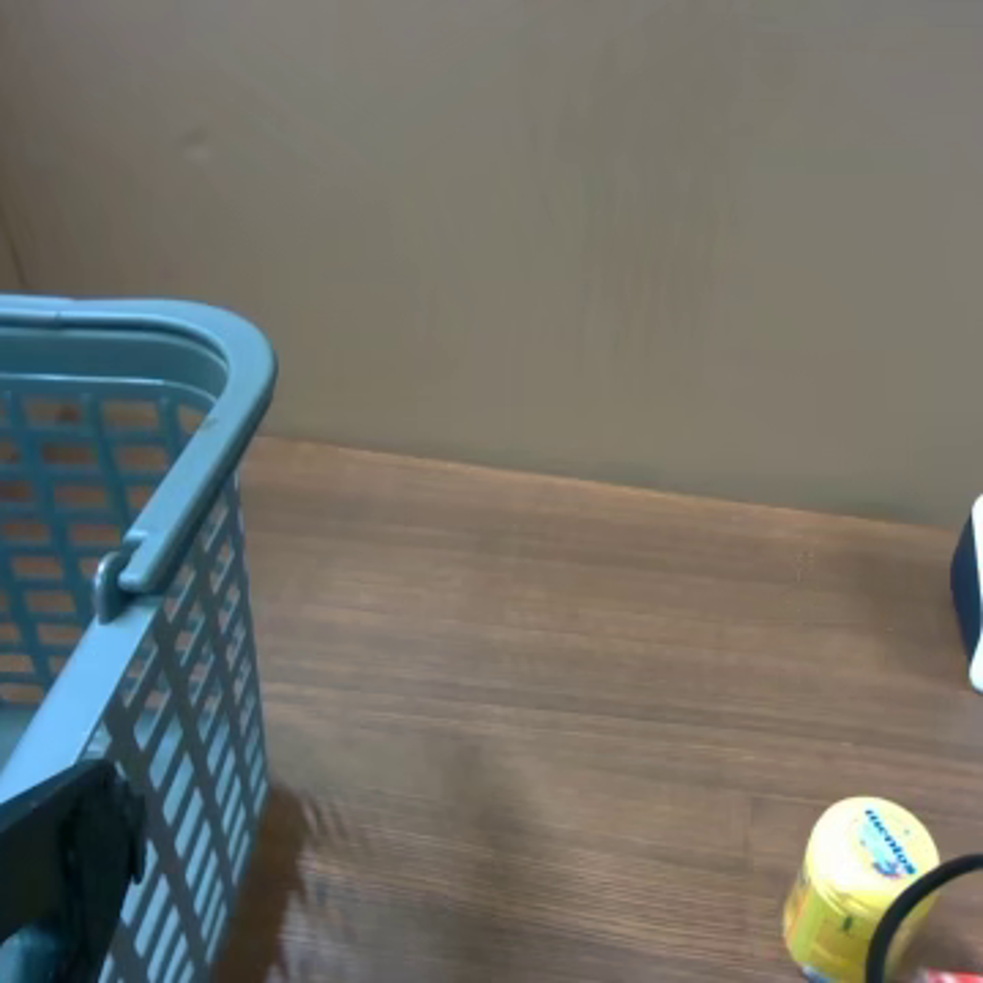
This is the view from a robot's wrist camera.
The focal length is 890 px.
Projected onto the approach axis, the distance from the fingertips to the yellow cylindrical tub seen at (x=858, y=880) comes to 19.9 cm.
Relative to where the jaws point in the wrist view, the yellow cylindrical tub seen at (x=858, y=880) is 24.6 cm down.
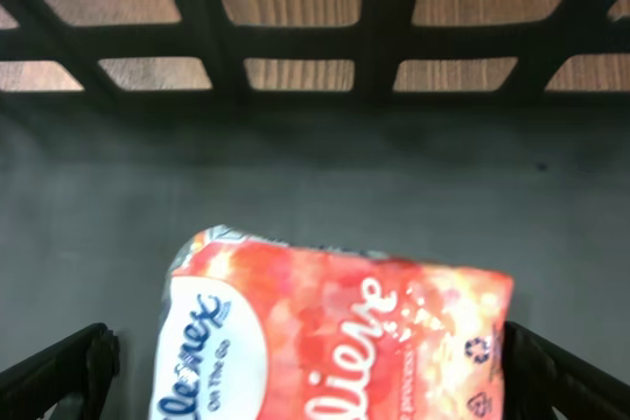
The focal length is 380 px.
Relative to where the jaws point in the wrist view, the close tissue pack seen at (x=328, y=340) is 1.6 cm up.
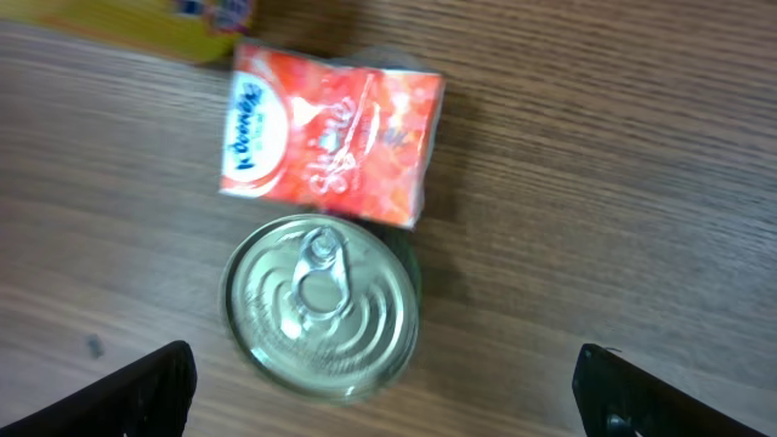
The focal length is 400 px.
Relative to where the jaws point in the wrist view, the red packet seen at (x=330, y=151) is 3.7 cm up.
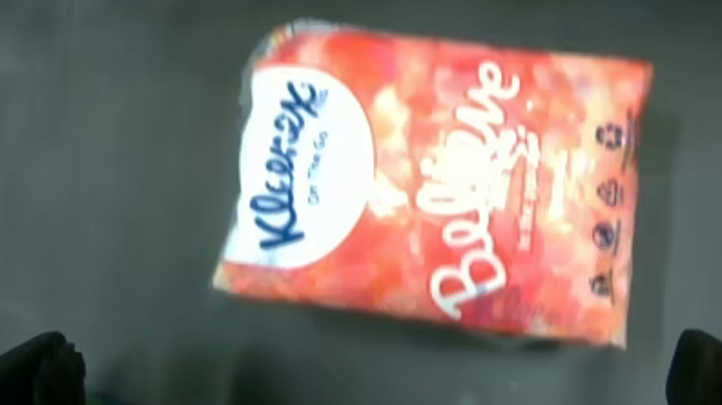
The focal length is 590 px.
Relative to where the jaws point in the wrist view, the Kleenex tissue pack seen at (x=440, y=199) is 2.1 cm up.
